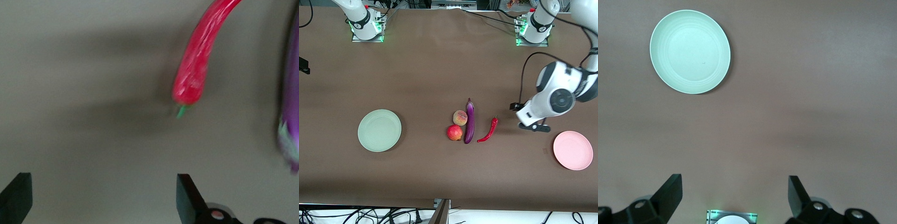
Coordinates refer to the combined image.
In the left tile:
1. sideways and vertical correction to aim the gripper at the chili at (207, 45) in centimetres?
To line the gripper up with the chili at (207, 45), it should move 10.0 centimeters to the right and 9.6 centimeters up.
2. Along the gripper's forward direction, how far do the fingertips have left to the chili at (207, 45) in centimetres?
The forward distance from the fingertips along the approach axis to the chili at (207, 45) is 9.7 centimeters.
